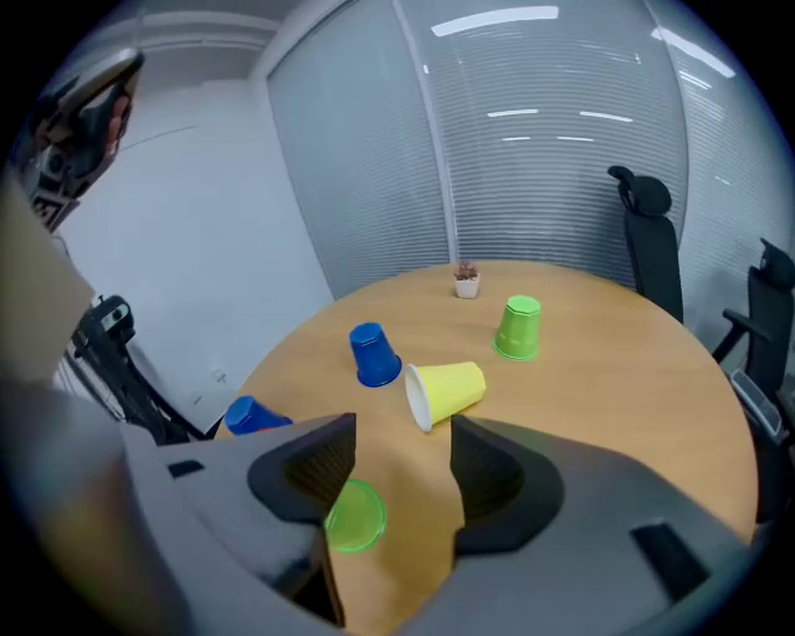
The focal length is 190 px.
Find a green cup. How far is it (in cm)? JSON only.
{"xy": [517, 334], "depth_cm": 23.2}
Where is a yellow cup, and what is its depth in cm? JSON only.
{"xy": [442, 389], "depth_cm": 17.3}
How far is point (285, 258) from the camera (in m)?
1.29
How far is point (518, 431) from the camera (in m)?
0.07
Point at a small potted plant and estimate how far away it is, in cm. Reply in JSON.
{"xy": [467, 278], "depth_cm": 39.5}
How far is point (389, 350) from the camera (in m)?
0.26
